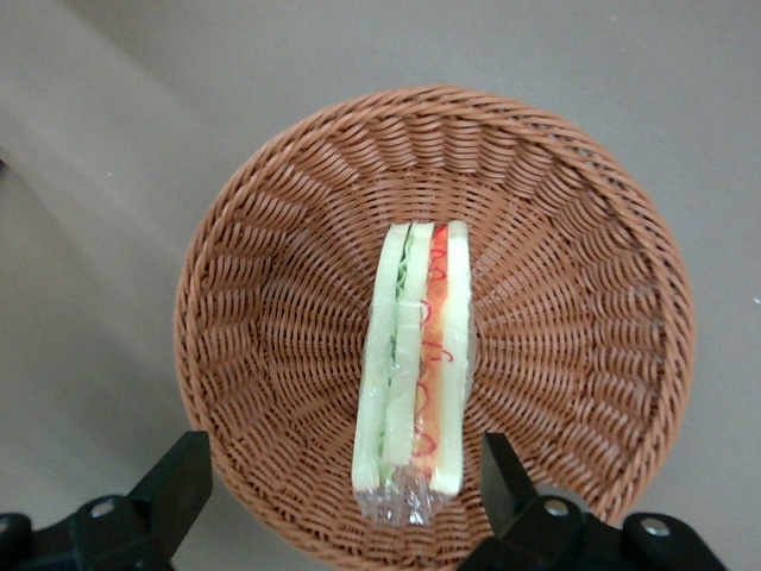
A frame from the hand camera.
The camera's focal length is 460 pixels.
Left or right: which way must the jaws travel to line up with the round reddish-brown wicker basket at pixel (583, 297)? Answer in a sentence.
Compared with the jaws, the round reddish-brown wicker basket at pixel (583, 297) is off to the right.
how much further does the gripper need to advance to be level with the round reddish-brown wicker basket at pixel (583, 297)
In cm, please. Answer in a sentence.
To be level with the round reddish-brown wicker basket at pixel (583, 297), the gripper must still advance 13.1 cm.
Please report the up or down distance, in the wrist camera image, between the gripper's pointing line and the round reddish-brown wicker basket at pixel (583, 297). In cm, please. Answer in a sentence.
Seen from the wrist camera, the round reddish-brown wicker basket at pixel (583, 297) sits off the gripper axis vertically, at 2.7 cm up.
